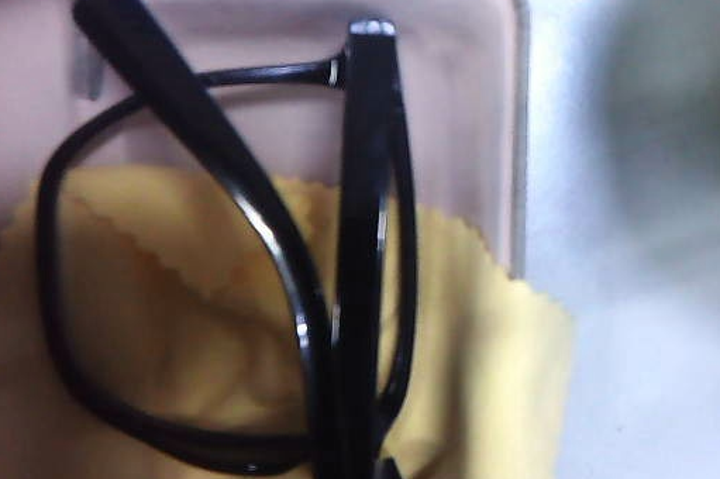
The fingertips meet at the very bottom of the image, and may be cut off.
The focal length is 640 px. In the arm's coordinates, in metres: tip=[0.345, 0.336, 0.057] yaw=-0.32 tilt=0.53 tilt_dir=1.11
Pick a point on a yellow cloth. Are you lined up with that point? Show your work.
Yellow cloth: pixel (512, 381)
Spot straight below the gripper: (361, 472)
Offset right in the picture ~ 0.025 m
Offset up in the picture ~ 0.010 m
Picture right, in the arm's axes = (cos(yaw), sin(yaw)) = (cos(-0.32), sin(-0.32)) = (0.949, -0.315)
Picture up, in the arm's axes = (-sin(yaw), cos(yaw)) = (0.315, 0.949)
Move = offset right * picture right + offset up * picture up = 0.025 * (0.949, -0.315) + 0.010 * (0.315, 0.949) = (0.027, 0.002) m
Goal = tip + move = (0.345, 0.336) + (0.027, 0.002) = (0.372, 0.338) m
Length of the move = sqrt(0.027**2 + 0.002**2) = 0.027 m
Lined up (within 0.02 m)? 0.027 >= 0.02, so no
